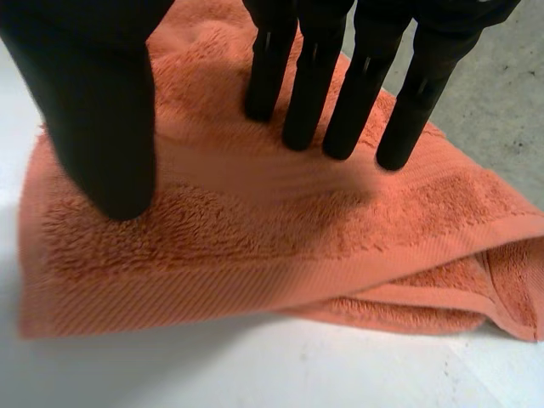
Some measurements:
### How far does the camera sit from the spot at pixel (416, 382)? I need it in centimeters.
Estimated at 15.2cm.

### How far apart are the spot at pixel (495, 161) and the spot at pixel (429, 365) in real space, point to point? I need it in centimeters.
The distance is about 57.6cm.

### closer one? the spot at pixel (495, 161) / the spot at pixel (331, 328)
The spot at pixel (331, 328) is closer.

### the spot at pixel (122, 363) vs the spot at pixel (479, 92), which is further away
The spot at pixel (479, 92) sits farther back.

### Work out how far the spot at pixel (122, 363) is from the spot at pixel (479, 92). I need it in centimeters.
roughly 69.9cm

### Tell me how far into the scene the spot at pixel (429, 365) sits, measured from the camera. I need it in centimeters.
Approximately 16.4cm.

### What's the depth to the spot at pixel (209, 341)? I need it in centimeters.
Its depth is about 12.8cm.

### Distance between the spot at pixel (209, 341) and the spot at pixel (416, 382) please
I need it in centimeters.
Roughly 9.8cm in a straight line.

